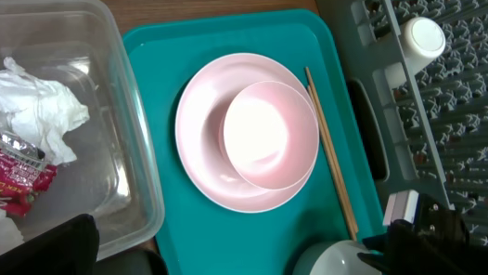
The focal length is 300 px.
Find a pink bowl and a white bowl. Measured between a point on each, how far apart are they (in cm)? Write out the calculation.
Pink bowl: at (270, 123), depth ≈ 37.8 cm
White bowl: at (329, 268), depth ≈ 39.0 cm
Offset across the image ≈ 20.5 cm
Depth offset = 39.0 - 37.8 = 1.2 cm
Total distance = √(offset across the image² + depth offset²) = √(20.5² + 1.2²) = 20.5 cm
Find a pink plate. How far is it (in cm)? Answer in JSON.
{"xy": [237, 71], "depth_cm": 36.3}
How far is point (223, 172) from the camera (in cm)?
34.4
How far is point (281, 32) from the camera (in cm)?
41.2
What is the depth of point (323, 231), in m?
0.399
